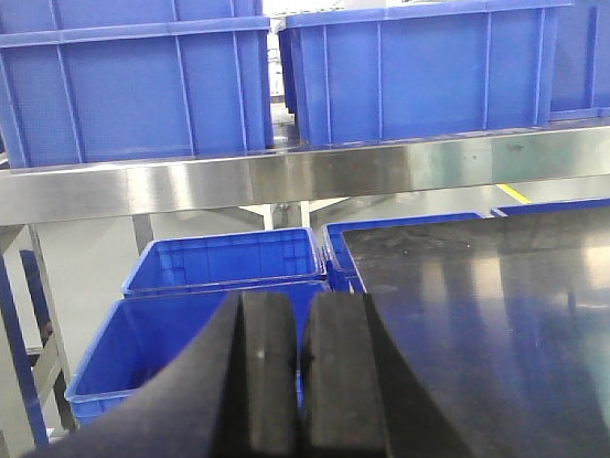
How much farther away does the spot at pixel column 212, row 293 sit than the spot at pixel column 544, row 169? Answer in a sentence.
The depth gap between the spot at pixel column 544, row 169 and the farther spot at pixel column 212, row 293 is 17.1 in.
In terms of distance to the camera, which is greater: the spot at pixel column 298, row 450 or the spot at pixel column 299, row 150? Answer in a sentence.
In this photo, of the spot at pixel column 298, row 450 and the spot at pixel column 299, row 150, the more distant one is the spot at pixel column 299, row 150.
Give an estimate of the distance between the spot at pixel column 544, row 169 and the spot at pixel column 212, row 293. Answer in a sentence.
In the real scene, the spot at pixel column 544, row 169 and the spot at pixel column 212, row 293 are separated by 26.4 in, point to point.
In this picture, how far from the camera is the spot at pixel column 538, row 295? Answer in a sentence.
The spot at pixel column 538, row 295 lies at roughly 19.0 in from the camera.
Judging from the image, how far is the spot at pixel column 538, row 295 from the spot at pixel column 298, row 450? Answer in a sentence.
In the real scene, the spot at pixel column 538, row 295 and the spot at pixel column 298, row 450 are separated by 17.7 in, point to point.
